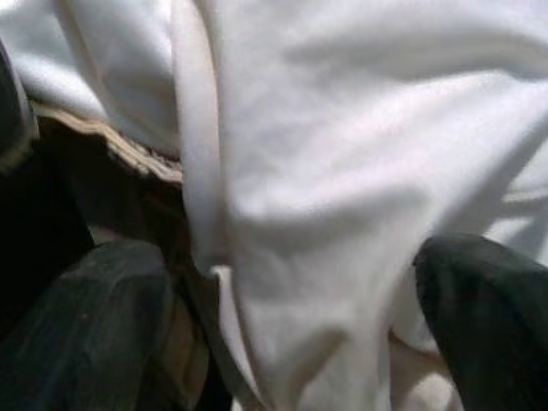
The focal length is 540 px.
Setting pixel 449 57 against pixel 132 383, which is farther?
pixel 449 57

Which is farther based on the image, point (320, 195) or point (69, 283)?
point (320, 195)

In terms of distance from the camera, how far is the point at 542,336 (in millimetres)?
67

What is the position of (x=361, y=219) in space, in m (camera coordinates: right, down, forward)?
(0.020, 0.003, 0.123)

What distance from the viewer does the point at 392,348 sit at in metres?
0.14

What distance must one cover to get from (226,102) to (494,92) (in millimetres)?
66

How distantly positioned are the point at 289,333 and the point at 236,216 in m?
0.03

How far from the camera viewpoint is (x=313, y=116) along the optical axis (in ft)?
0.43

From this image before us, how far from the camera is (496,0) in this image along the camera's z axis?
144mm

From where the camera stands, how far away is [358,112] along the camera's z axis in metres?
0.13

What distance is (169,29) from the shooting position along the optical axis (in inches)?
5.54

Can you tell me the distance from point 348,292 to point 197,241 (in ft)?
0.17

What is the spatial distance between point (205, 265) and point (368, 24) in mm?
82

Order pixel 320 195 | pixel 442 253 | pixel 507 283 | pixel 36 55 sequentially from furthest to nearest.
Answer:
pixel 36 55 → pixel 320 195 → pixel 442 253 → pixel 507 283

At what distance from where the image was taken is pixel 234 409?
17.6 cm

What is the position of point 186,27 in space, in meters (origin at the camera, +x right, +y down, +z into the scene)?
(-0.023, -0.047, 0.138)

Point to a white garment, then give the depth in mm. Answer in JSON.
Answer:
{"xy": [377, 147], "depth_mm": 127}

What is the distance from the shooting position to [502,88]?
0.13m
